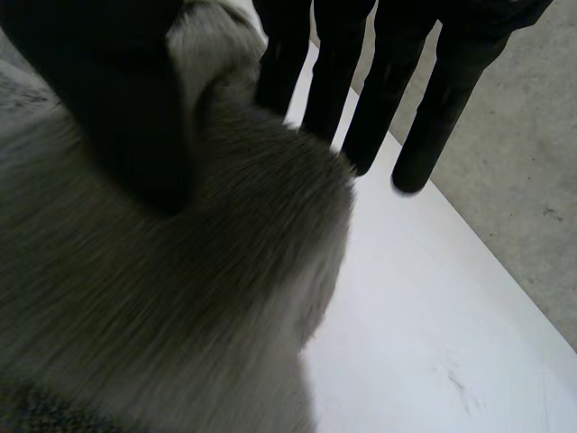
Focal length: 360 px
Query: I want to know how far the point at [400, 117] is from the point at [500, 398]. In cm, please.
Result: About 46.6 cm.
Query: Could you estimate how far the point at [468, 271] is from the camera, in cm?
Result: About 46.4 cm.
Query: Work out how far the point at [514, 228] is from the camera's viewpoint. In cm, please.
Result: About 57.9 cm.
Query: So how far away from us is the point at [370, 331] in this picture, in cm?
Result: About 25.6 cm.
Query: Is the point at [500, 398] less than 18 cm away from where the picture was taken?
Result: No.
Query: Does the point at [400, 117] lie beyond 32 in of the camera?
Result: No.
